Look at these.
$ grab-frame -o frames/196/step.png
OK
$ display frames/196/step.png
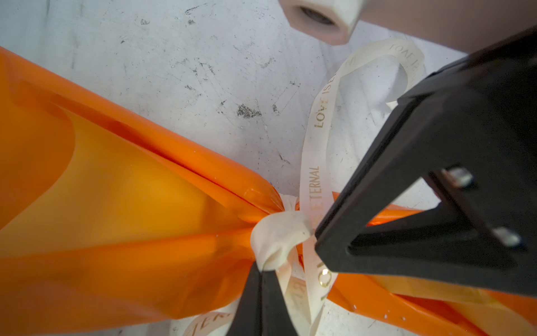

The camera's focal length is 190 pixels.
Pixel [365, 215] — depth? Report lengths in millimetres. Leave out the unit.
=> 79
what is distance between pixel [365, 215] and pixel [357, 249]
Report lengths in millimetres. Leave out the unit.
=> 20
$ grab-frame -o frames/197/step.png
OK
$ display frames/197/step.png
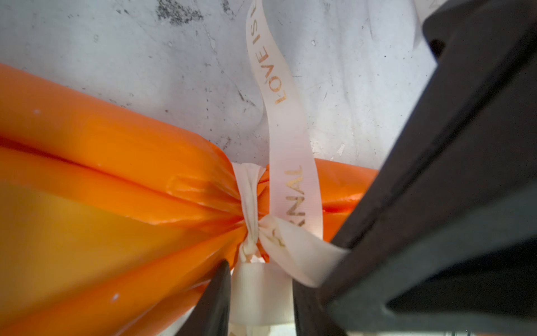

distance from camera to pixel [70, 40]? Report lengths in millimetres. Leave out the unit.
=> 106
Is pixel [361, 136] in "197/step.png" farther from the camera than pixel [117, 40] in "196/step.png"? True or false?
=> False
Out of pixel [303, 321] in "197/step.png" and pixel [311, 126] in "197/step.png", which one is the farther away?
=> pixel [311, 126] in "197/step.png"
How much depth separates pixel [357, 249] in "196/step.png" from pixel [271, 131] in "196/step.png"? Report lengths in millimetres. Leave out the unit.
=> 123
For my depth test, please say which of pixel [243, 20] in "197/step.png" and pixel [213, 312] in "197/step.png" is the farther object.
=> pixel [243, 20] in "197/step.png"
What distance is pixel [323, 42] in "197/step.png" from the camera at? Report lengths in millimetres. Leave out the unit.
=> 150
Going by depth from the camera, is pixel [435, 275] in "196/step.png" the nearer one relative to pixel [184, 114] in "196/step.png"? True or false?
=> True
